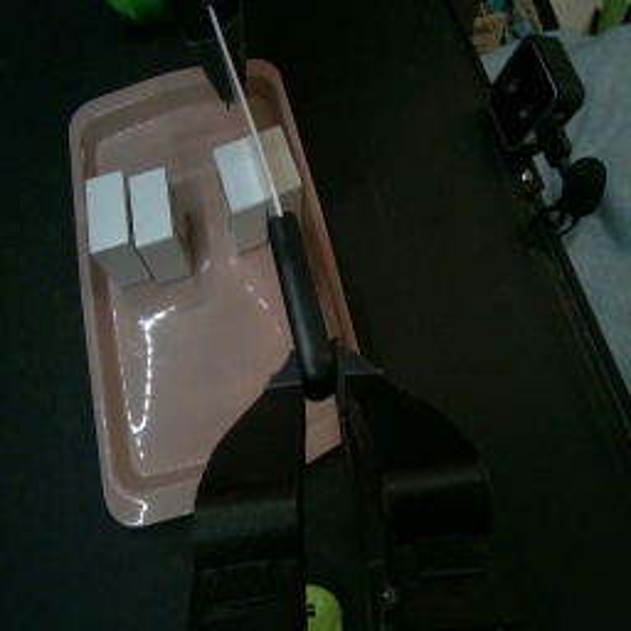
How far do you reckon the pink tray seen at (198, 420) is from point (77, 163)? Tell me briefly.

About 6.0 inches.

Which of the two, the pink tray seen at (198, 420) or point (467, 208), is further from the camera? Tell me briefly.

Probably point (467, 208).

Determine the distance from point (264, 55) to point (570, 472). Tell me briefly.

Best guess: 11.8 inches.

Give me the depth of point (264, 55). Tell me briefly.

About 11.7 inches from the camera.

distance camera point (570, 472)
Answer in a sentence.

It's roughly 8.9 inches from the lens.

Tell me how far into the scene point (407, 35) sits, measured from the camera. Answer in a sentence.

Point (407, 35) sits about 12.1 inches away.

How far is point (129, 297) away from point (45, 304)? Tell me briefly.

Around 2.0 inches.

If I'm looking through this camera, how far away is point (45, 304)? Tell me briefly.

9.3 inches.

